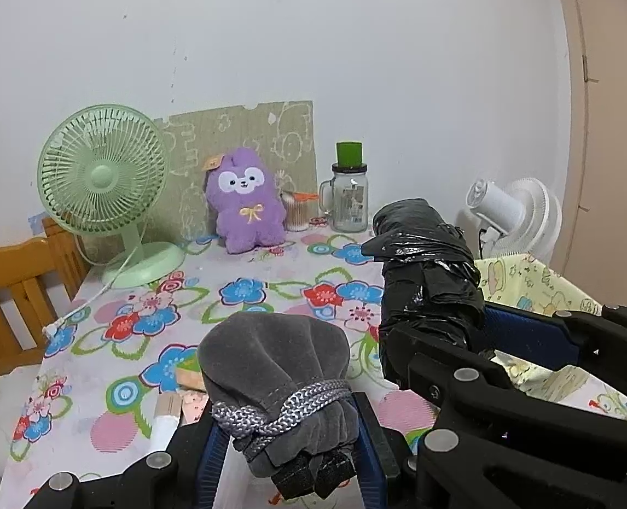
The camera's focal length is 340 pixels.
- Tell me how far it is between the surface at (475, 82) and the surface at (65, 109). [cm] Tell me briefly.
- 105.2 centimetres or so.
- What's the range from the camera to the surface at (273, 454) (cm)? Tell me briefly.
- Roughly 8.2 centimetres.
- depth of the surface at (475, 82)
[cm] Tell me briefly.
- I'd estimate 82.7 centimetres.
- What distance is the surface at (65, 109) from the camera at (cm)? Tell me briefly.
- That's 52.6 centimetres.
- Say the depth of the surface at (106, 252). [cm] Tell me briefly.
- It's about 67.4 centimetres away.
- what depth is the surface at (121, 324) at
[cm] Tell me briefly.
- Around 43.3 centimetres.
